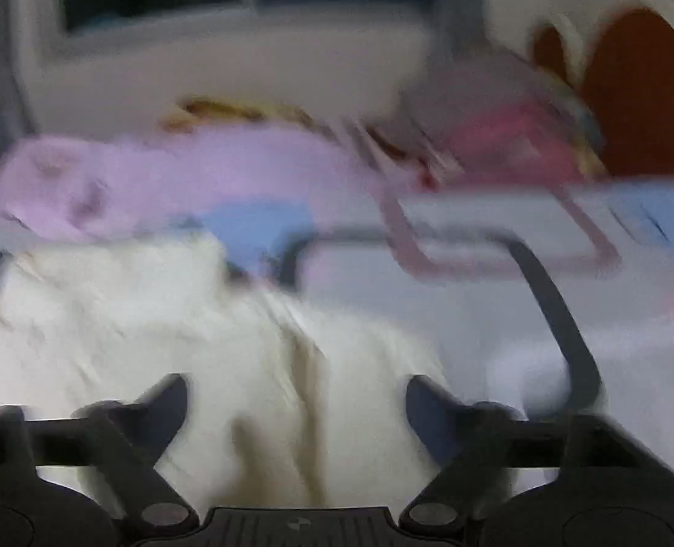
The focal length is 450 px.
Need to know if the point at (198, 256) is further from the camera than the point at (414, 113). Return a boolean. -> false
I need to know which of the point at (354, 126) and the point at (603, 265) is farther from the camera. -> the point at (354, 126)
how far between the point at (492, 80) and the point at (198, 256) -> 1.2 m
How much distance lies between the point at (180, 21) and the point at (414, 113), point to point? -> 0.9 m
